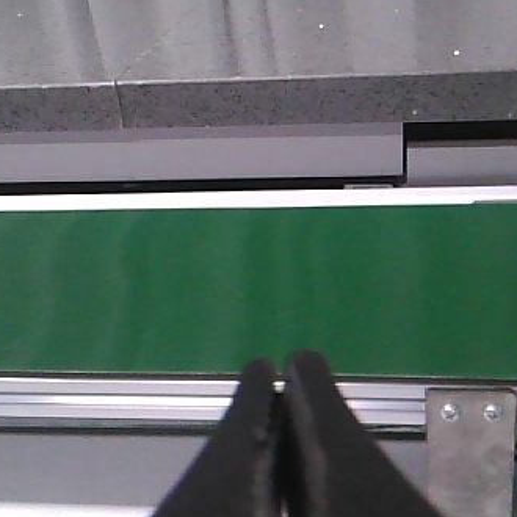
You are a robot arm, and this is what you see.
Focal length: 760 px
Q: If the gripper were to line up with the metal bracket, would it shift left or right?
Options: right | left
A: right
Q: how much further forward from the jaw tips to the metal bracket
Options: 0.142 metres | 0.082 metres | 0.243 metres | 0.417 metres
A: 0.142 metres
